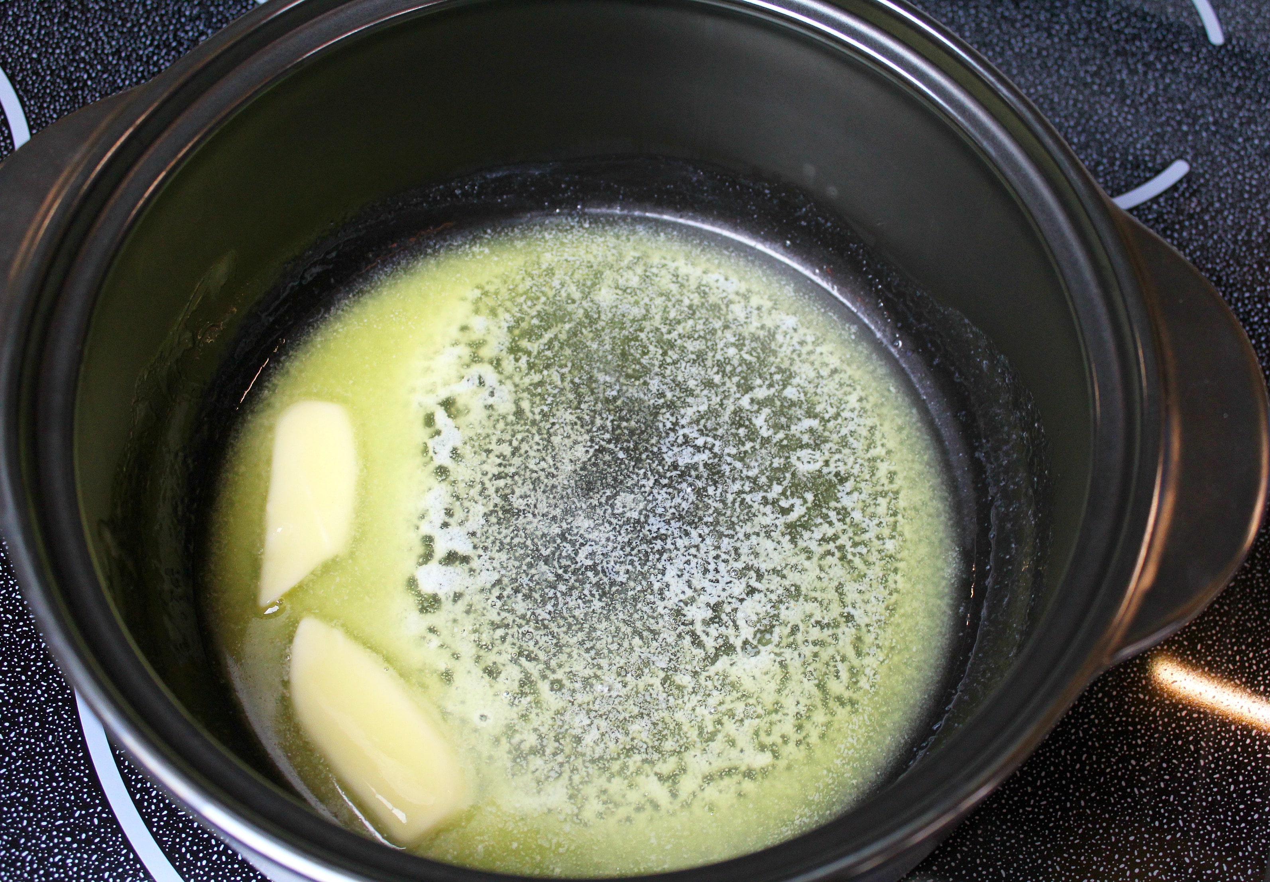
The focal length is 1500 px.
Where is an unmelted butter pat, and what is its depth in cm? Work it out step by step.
Location: (372, 733)
Edge pixels: (299, 627), (438, 822)
Apparent span = √((438 - 299)² + (822 - 627)²) = 239 px
Actual span ≈ 4.9 cm
Distance = focal length · actual span / apparent span = 1500 · 4.9 / 239 = 30.8 cm
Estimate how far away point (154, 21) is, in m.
0.362
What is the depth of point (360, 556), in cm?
32.4
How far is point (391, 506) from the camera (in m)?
0.330
